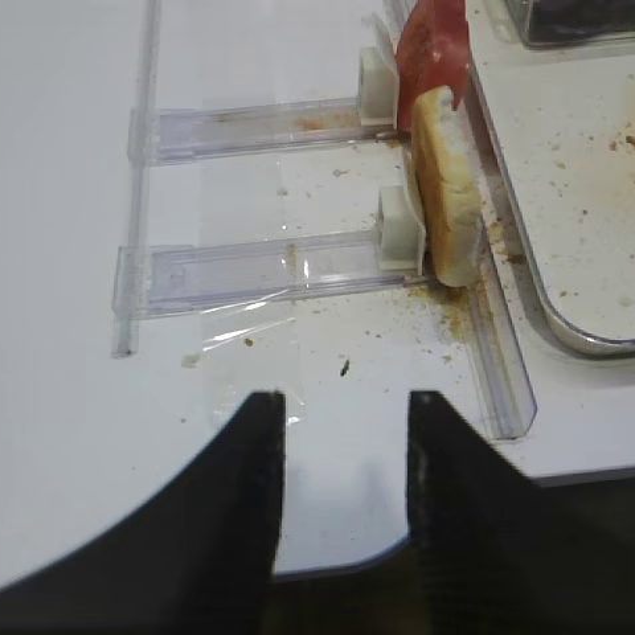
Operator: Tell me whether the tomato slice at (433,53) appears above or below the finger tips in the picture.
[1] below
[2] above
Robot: 2
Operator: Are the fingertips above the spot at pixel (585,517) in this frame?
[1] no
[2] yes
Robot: 2
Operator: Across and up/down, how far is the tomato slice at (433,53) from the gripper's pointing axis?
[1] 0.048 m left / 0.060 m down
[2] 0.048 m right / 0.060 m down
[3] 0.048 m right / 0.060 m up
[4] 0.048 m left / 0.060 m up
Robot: 3
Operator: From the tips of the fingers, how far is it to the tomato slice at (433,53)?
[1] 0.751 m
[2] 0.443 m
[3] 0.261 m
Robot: 3
